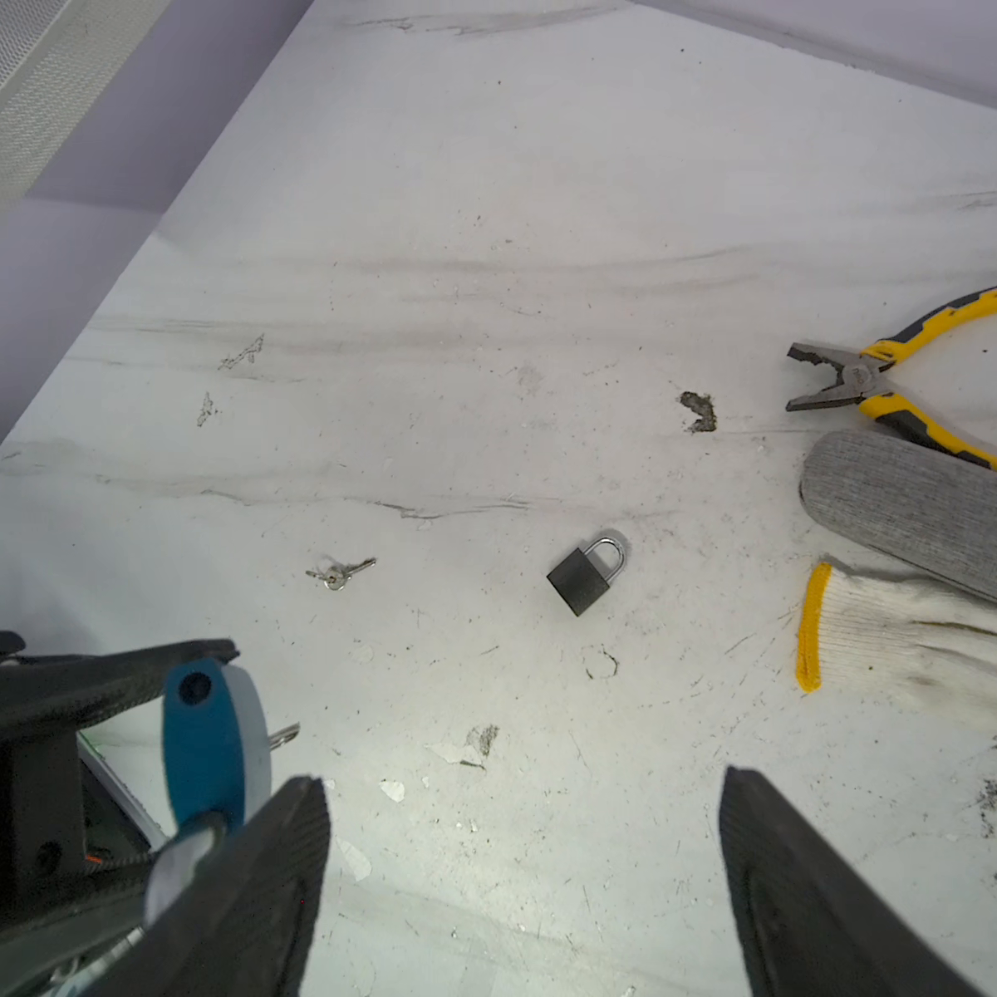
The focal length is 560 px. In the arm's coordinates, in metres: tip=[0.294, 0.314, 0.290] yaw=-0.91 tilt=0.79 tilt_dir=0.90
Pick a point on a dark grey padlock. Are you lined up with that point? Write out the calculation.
Dark grey padlock: pixel (579, 579)
Going straight down, the gripper lands at: (616, 699)
Offset right in the picture ≈ -0.018 m
Offset up in the picture ≈ 0.068 m
Picture right, in the arm's axes = (cos(yaw), sin(yaw)) = (cos(-0.91), sin(-0.91)) = (0.614, -0.790)
Picture up, in the arm's axes = (-sin(yaw), cos(yaw)) = (0.790, 0.614)
Move = offset right × picture right + offset up × picture up = -0.018 × (0.614, -0.790) + 0.068 × (0.790, 0.614) = (0.043, 0.056) m
Goal = tip + move = (0.294, 0.314) + (0.043, 0.056) = (0.337, 0.370) m
Length of the move = √(0.043² + 0.056²) = 0.071 m
Lined up (within 0.02 m)? 0.071 ≥ 0.02, so no
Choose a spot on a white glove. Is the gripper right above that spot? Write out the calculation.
White glove: pixel (911, 641)
Going straight down, the gripper lands at: (616, 699)
Offset right in the picture ≈ 0.163 m
Offset up in the picture ≈ 0.029 m
Picture right, in the arm's axes = (cos(yaw), sin(yaw)) = (cos(-0.91), sin(-0.91)) = (0.614, -0.790)
Picture up, in the arm's axes = (-sin(yaw), cos(yaw)) = (0.790, 0.614)
Move = offset right × picture right + offset up × picture up = 0.163 × (0.614, -0.790) + 0.029 × (0.790, 0.614) = (0.123, -0.111) m
Goal = tip + move = (0.294, 0.314) + (0.123, -0.111) = (0.417, 0.203) m
Length of the move = √(0.123² + (-0.111)²) = 0.166 m
Lined up (within 0.02 m)? 0.166 ≥ 0.02, so no
